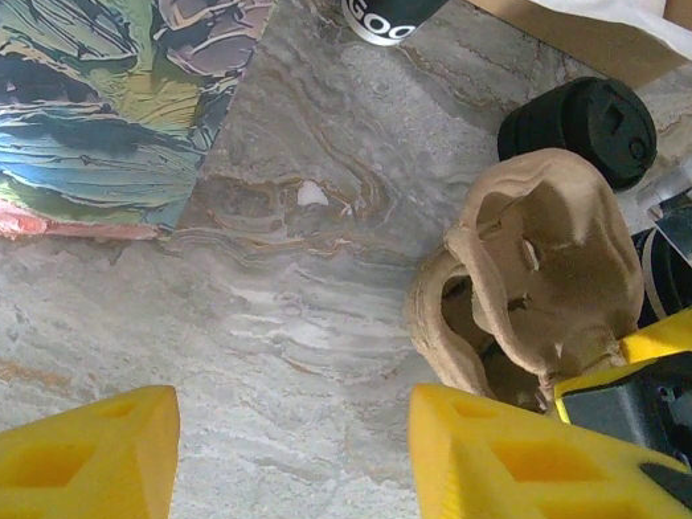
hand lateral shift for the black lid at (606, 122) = right by 22 cm
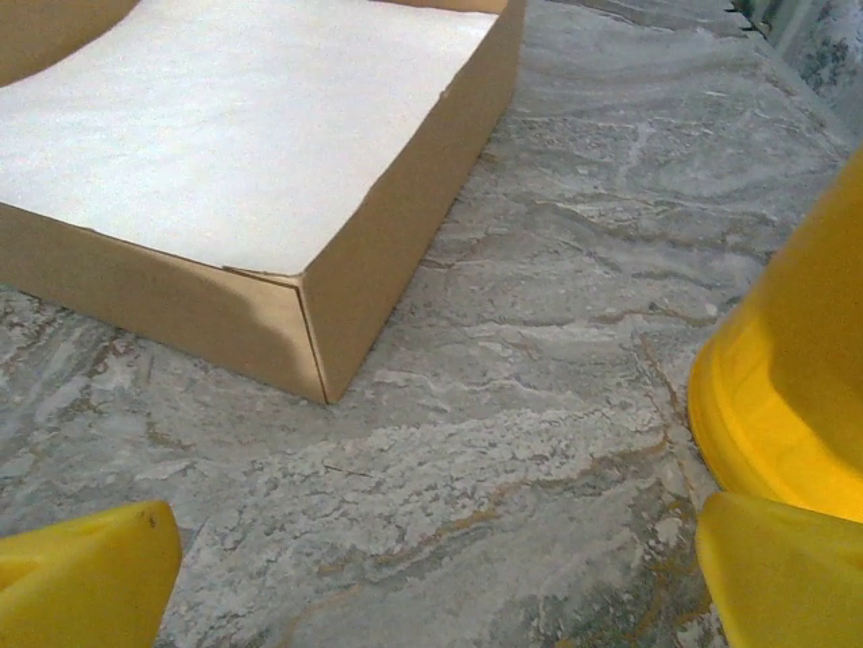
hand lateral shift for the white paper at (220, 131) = left by 8 cm
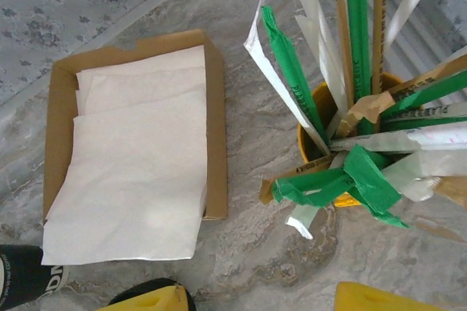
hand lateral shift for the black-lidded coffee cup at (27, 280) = left by 26 cm
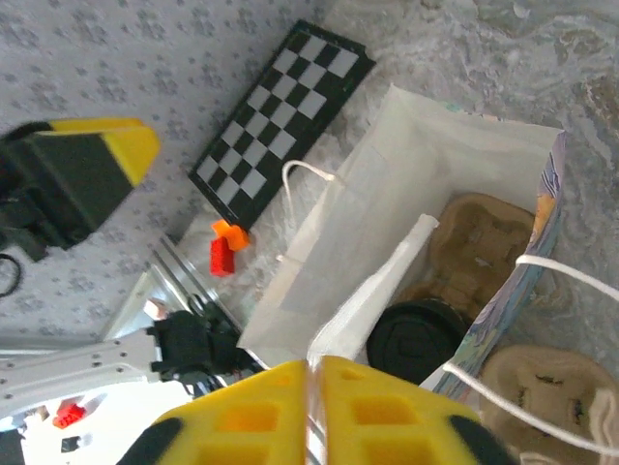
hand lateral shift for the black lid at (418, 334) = right by 9 cm
